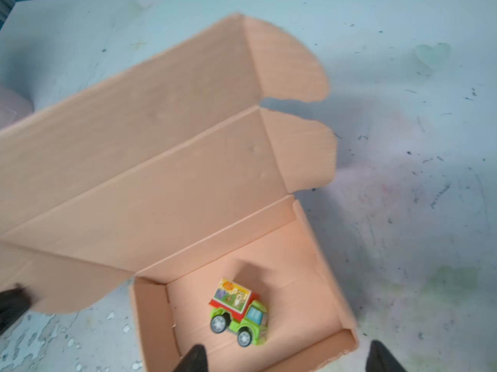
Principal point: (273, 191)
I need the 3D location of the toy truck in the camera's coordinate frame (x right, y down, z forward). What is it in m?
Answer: (-0.035, 0.079, 0.211)
